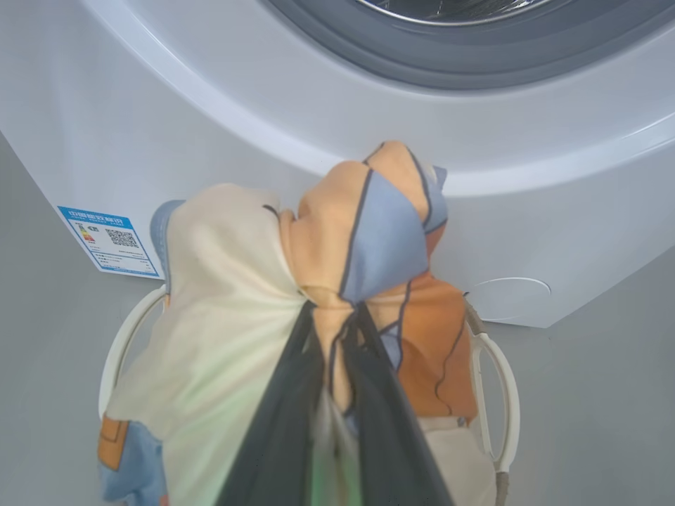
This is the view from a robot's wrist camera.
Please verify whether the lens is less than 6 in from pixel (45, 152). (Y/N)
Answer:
N.
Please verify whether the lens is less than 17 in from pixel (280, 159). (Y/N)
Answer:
Y.
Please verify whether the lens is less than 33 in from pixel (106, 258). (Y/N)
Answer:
Y.
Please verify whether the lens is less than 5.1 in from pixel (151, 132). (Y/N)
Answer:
N.
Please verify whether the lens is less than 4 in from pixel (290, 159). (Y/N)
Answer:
N.
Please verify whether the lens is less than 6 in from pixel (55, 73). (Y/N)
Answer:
N.
